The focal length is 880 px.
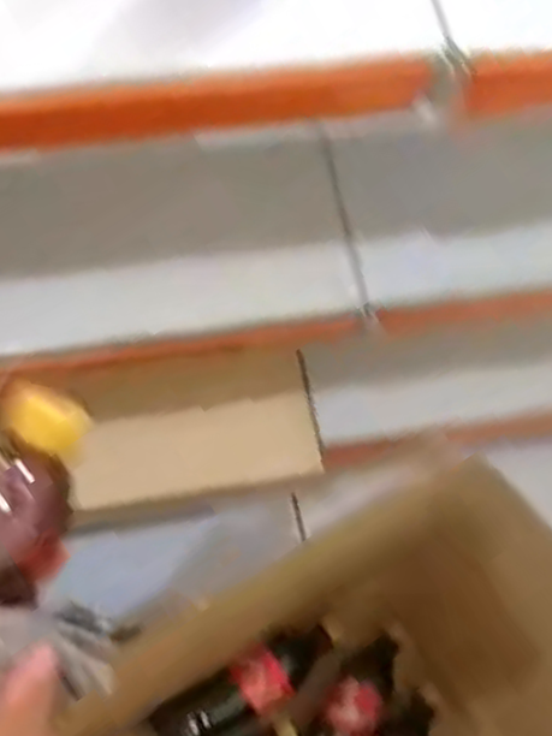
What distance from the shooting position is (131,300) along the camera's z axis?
806 millimetres

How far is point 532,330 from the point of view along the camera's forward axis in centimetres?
104.1

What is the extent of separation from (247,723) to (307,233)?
1.586 feet

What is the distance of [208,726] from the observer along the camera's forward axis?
87.0 centimetres

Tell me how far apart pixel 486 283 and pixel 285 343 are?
18.8 centimetres

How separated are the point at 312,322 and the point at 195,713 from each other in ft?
1.341

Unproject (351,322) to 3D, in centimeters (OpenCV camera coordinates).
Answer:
(6.7, -4.0, 79.3)

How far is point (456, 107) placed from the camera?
1.656 feet

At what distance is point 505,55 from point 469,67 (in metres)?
0.023

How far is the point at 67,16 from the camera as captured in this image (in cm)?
63.2

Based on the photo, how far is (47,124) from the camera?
18.81 inches

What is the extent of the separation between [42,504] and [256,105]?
272 millimetres

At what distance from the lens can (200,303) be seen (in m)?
0.808

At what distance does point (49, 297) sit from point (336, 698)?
479 millimetres

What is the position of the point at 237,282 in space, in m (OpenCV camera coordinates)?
(-0.036, -0.078, 0.806)

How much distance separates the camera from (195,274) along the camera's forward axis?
0.803 m

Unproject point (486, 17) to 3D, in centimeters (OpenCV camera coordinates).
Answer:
(12.3, -20.5, 52.2)

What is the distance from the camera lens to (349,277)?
784 mm
